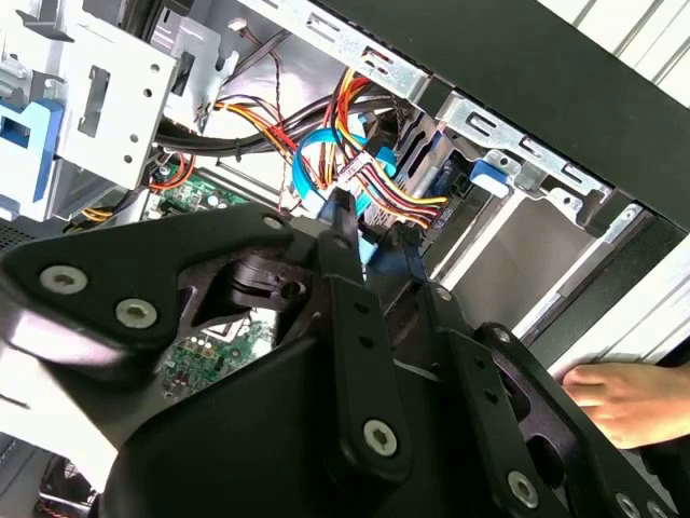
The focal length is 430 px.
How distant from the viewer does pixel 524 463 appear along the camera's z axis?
72 millimetres

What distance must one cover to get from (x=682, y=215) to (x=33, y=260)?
0.22 m

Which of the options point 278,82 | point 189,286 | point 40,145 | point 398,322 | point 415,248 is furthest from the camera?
point 278,82

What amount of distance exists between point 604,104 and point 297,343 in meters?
0.15

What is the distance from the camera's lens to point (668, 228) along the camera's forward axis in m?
0.18

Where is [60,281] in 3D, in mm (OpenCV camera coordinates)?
(-44, 4, 65)

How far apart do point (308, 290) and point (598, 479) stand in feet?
0.24

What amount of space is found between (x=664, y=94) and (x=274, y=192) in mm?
266

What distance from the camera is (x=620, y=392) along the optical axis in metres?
0.43

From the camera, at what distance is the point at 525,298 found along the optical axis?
0.24 meters

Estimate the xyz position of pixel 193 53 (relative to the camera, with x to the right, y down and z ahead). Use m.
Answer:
(-0.091, -0.123, 0.257)

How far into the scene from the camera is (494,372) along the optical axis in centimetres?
9.2

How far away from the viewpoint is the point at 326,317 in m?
0.09

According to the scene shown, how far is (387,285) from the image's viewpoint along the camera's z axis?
139mm

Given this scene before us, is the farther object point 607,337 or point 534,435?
point 607,337

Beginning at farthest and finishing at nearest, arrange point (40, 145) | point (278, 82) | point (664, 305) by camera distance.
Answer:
1. point (664, 305)
2. point (278, 82)
3. point (40, 145)

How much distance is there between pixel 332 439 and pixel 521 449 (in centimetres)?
3.6

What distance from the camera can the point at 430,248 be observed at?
21.1cm

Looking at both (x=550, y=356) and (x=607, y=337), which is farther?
(x=607, y=337)

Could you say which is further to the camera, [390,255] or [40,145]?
[40,145]

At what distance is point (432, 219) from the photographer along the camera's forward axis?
19.7 cm

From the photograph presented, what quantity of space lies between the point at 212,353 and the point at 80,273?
38.4 cm

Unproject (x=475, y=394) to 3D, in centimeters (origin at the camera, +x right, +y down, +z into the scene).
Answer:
(2.6, 2.7, 8.3)
